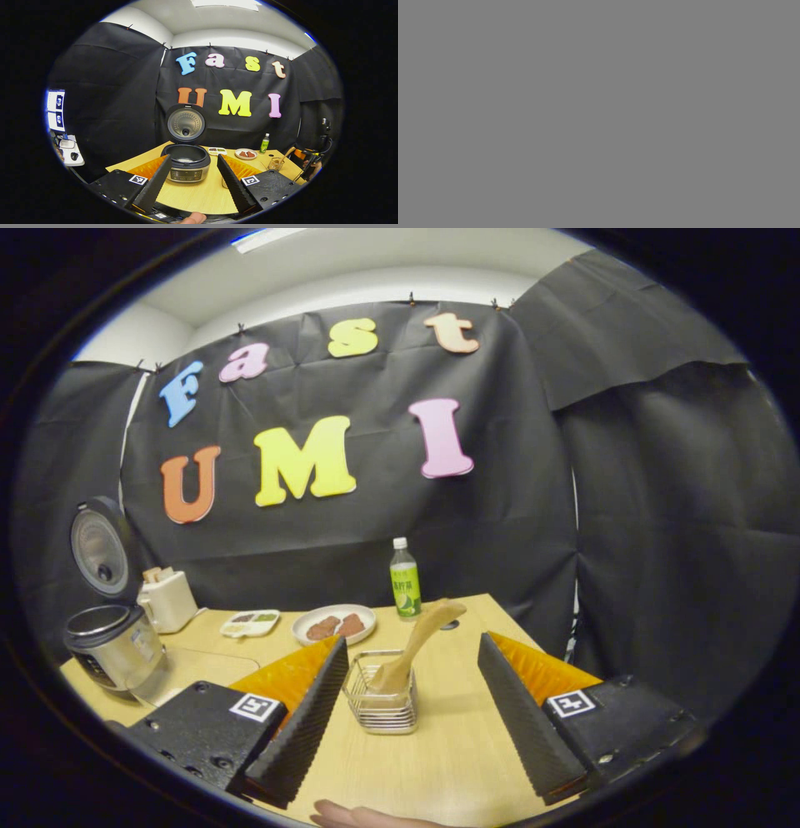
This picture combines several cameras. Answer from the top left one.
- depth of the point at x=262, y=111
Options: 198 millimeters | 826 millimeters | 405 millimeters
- 826 millimeters
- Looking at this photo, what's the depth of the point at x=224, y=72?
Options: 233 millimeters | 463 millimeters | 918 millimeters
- 918 millimeters
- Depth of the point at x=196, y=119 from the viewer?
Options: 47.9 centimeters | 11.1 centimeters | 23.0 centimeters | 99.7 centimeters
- 47.9 centimeters
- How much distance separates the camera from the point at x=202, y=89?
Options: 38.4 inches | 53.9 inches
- 38.4 inches
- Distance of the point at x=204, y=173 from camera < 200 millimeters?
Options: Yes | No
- No
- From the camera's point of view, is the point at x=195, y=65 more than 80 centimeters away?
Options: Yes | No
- Yes
